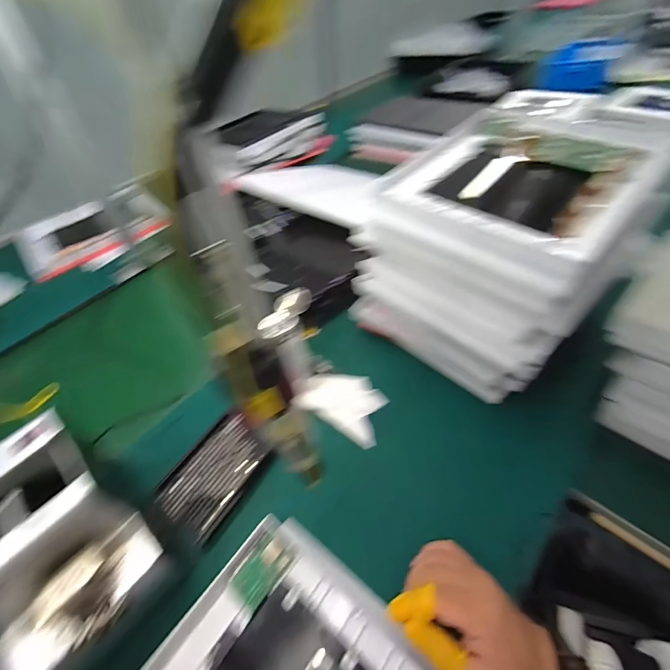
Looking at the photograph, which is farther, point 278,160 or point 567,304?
point 278,160

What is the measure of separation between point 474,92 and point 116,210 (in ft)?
3.778

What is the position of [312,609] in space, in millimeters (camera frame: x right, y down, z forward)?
(-21, 261, 339)

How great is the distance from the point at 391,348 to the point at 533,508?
27.1 cm

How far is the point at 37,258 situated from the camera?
0.703 metres

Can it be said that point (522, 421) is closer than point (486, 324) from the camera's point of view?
No

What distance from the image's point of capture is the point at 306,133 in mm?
1033

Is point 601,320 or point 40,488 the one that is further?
point 601,320

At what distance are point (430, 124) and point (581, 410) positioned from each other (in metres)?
1.178

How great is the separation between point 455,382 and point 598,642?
0.277 m

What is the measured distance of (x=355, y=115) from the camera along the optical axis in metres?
1.354

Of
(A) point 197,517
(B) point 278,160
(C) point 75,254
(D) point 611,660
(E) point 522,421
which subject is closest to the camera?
(D) point 611,660

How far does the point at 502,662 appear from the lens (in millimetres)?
264

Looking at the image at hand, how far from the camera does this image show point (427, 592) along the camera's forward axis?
0.964ft

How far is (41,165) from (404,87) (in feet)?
3.916

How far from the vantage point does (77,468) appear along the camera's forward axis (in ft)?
1.031

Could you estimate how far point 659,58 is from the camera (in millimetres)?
1341

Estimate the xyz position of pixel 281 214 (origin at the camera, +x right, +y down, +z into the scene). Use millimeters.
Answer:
(-125, -285, 792)

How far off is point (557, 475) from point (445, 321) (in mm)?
256

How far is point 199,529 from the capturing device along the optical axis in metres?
0.400

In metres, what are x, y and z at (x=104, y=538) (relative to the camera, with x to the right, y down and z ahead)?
(-0.215, 0.189, 0.324)

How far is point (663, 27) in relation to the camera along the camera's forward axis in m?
1.367

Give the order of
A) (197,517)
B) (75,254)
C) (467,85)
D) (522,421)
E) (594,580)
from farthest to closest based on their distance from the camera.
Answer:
(467,85) → (75,254) → (594,580) → (522,421) → (197,517)
